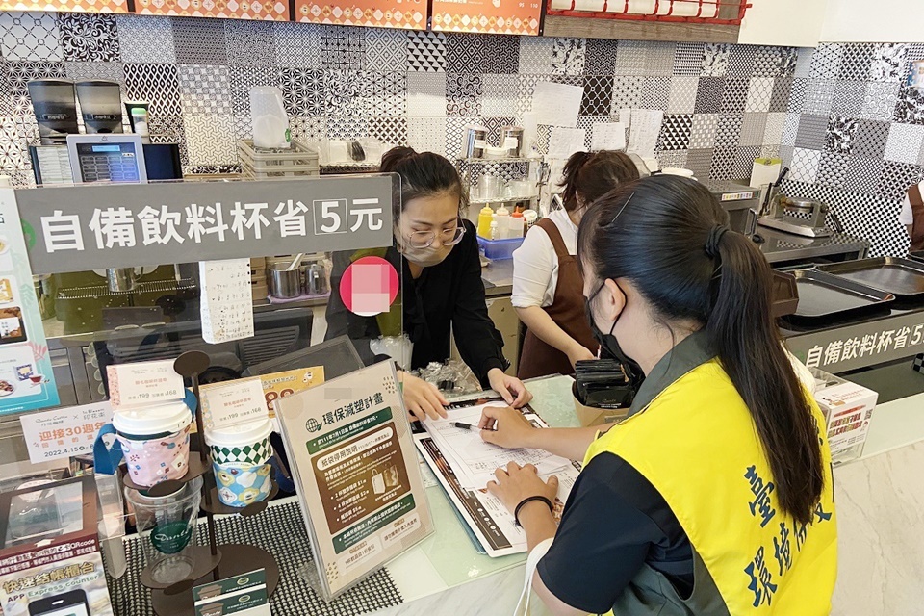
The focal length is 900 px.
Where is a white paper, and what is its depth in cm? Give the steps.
Pixel: (481, 452)
Edge pixels: (423, 425), (566, 466)
Size in pixels = √((566 − 423)² + (466 − 425)²) = 149 px
Real size ≈ 25.9 cm
Depth = focal length × real size / size in pixels = 900 × 25.9 / 149 = 156.4 cm
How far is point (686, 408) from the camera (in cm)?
118.0
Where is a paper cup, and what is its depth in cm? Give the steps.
Pixel: (242, 462)
Edge pixels: (241, 506), (242, 423)
Size in pixels = √((242 − 241)² + (506 − 423)²) = 83 px
Real size ≈ 11.2 cm
Depth = focal length × real size / size in pixels = 900 × 11.2 / 83 = 121.4 cm
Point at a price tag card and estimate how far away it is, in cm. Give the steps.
Pixel: (143, 384)
Edge pixels: (109, 386), (182, 382)
Size in pixels = √((182 − 109)² + (386 − 382)²) = 73 px
Real size ≈ 9.7 cm
Depth = focal length × real size / size in pixels = 900 × 9.7 / 73 = 119.6 cm
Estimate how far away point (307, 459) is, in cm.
127.1
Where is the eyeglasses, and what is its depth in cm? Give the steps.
Pixel: (432, 235)
Edge pixels: (407, 242), (464, 232)
Size in pixels = √((464 − 407)² + (242 − 232)²) = 58 px
Real size ≈ 12.1 cm
Depth = focal length × real size / size in pixels = 900 × 12.1 / 58 = 187.8 cm
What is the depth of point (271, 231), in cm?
127.8
